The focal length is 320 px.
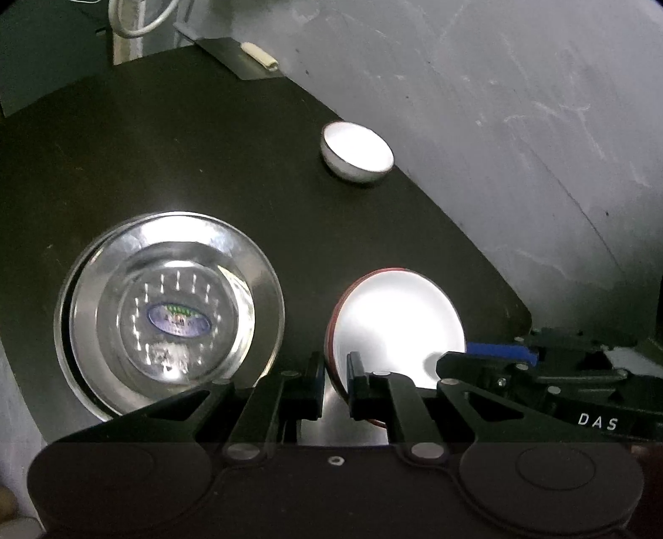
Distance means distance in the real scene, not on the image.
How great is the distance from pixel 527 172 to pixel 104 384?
43.7 centimetres

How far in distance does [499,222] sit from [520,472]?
1.206ft

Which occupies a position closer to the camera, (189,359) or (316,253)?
(189,359)

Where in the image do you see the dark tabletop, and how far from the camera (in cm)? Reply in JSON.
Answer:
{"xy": [163, 154], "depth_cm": 28.8}

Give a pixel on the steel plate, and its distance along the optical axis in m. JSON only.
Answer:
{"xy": [168, 309], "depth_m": 0.214}

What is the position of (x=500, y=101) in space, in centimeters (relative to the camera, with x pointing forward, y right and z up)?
(26.9, 18.1, 18.4)

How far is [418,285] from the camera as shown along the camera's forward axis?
0.188 metres

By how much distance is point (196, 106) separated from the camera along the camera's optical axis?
0.338 m

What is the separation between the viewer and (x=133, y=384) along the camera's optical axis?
175 millimetres

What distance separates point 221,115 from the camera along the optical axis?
0.343 meters

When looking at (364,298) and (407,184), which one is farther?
(407,184)

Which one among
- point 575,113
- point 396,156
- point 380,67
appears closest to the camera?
point 575,113

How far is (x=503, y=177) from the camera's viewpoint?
31.6cm

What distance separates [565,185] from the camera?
265 millimetres

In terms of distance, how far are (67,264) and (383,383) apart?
0.271 meters

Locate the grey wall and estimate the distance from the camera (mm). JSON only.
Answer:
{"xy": [522, 120], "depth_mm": 264}

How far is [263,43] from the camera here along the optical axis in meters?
0.421

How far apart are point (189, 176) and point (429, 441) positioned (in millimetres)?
309

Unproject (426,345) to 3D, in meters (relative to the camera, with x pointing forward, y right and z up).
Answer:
(0.188, 0.060, -0.048)

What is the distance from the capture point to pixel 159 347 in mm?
199
